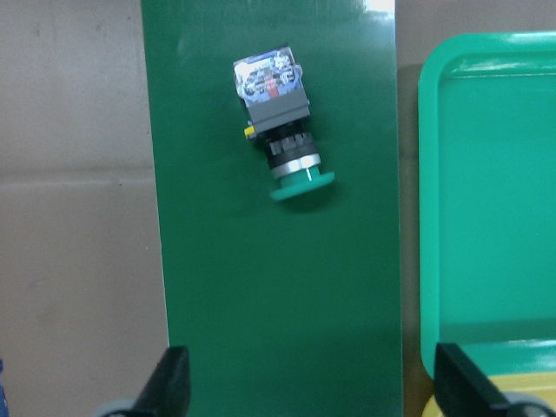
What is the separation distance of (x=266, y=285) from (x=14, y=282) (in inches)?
8.23

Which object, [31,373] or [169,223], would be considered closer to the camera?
[169,223]

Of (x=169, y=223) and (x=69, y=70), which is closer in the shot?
(x=169, y=223)

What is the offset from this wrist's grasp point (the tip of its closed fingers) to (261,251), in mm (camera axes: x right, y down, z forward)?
(-24, -33, 80)

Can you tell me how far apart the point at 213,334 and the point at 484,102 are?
25.7 centimetres

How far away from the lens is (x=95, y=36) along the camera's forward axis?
29.3 centimetres

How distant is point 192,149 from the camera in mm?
231

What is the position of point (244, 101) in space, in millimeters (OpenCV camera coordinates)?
(-21, -56, 216)

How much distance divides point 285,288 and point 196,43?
0.495 feet

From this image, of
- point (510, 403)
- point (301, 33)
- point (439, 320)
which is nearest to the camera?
point (510, 403)

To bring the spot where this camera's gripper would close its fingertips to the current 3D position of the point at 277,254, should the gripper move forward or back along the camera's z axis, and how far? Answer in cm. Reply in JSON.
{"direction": "forward", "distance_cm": 8.1}

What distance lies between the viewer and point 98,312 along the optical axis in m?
0.313

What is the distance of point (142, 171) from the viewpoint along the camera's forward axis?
11.95 inches

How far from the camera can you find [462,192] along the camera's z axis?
31.1cm

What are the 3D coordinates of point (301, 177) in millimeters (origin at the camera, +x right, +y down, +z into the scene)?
(10, -16, 225)

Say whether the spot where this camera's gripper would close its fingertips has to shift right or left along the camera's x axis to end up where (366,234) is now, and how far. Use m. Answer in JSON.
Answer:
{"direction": "right", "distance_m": 0.039}

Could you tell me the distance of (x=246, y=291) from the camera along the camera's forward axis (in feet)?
0.793

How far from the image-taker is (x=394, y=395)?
253 mm

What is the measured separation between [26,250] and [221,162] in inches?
7.37

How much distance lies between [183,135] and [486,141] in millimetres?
227

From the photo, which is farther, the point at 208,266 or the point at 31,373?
the point at 31,373

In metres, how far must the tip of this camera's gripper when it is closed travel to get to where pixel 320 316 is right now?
0.087

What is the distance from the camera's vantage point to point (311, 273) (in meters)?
0.242

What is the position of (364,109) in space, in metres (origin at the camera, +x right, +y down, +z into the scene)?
(0.047, -0.056, 0.233)

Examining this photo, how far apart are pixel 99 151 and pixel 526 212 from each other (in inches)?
13.07

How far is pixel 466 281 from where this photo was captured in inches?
12.53

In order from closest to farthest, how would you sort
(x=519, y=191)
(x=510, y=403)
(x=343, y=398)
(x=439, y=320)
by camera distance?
(x=510, y=403), (x=343, y=398), (x=439, y=320), (x=519, y=191)
